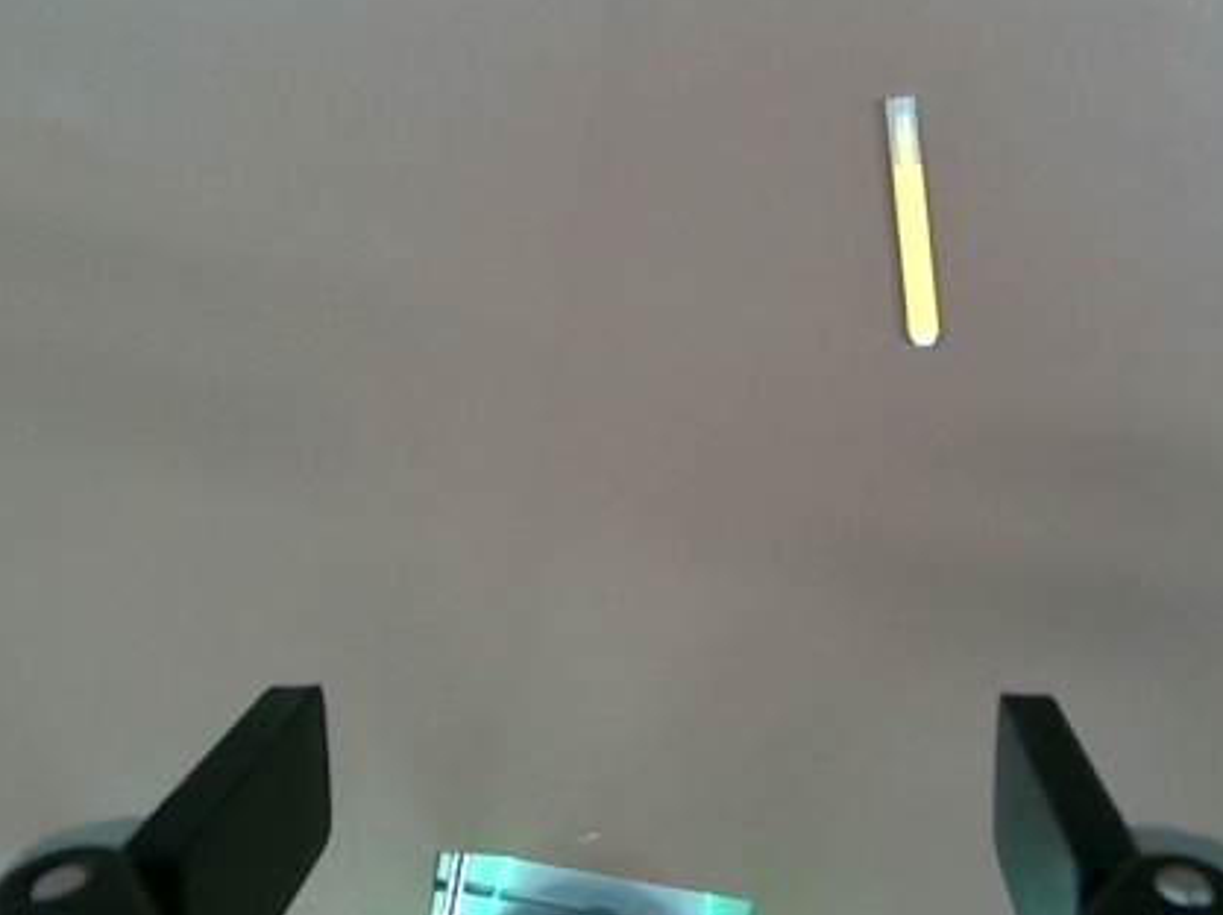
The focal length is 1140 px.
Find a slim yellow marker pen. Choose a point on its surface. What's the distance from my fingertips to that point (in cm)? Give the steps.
Where the fingertips would meet: at (674, 722), depth ≈ 16.4 cm
Slim yellow marker pen: at (901, 112), depth ≈ 59.1 cm
Forward = object depth - fingertip depth = 59.1 - 16.4 = 42.7 cm
Right of the fingertips ≈ 9.0 cm
Down from the fingertips ≈ -16.2 cm
Distance = √(forward² + right² + down²) = √(42.7² + 9.0² + (-16.2)²) = 46.5 cm
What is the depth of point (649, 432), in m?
0.632
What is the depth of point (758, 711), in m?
0.668
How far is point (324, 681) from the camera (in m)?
0.665
